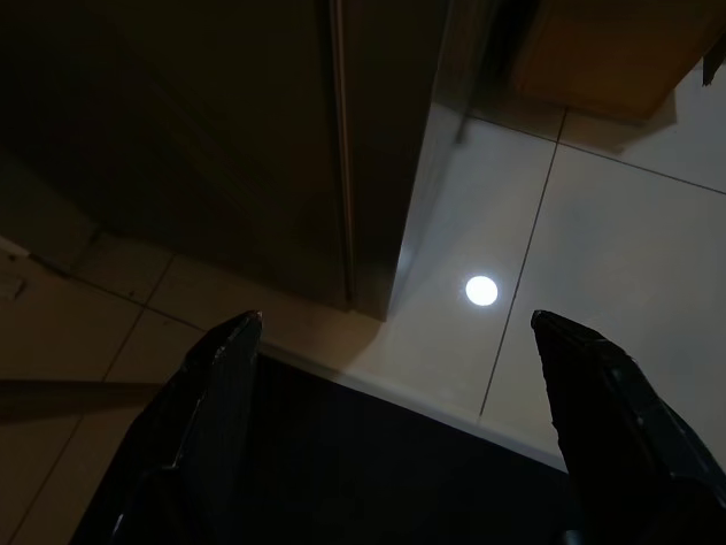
So how far away from us is pixel (394, 391) in this picture? Answer in cm.
=> 78.9
Need depth of pixel (616, 255) from the camera. Answer in cm.
=> 85.5
what is the distance from camera to pixel (356, 347) minus the distance to pixel (611, 357)
Answer in cm.
=> 72.3
Quick one: depth of pixel (484, 210)? Answer in cm.
=> 86.7
How far into the scene is pixel (346, 390), counting from the camera? Answer in cm.
=> 80.9
